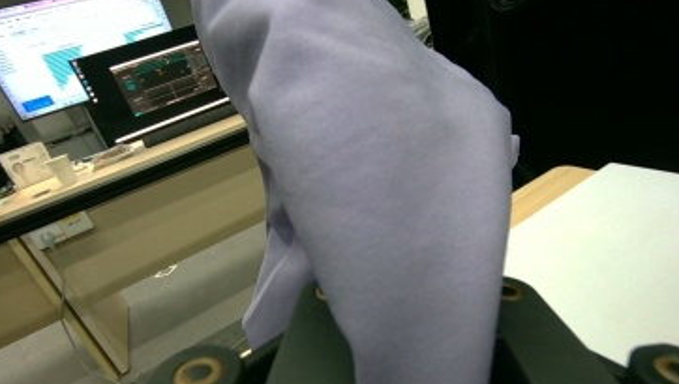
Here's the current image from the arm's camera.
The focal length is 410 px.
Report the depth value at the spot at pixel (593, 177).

0.65 m

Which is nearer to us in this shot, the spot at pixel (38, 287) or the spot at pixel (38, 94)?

The spot at pixel (38, 287)

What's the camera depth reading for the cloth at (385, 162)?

0.06 m

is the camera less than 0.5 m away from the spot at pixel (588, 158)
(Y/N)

N

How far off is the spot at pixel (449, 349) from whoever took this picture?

0.06 m

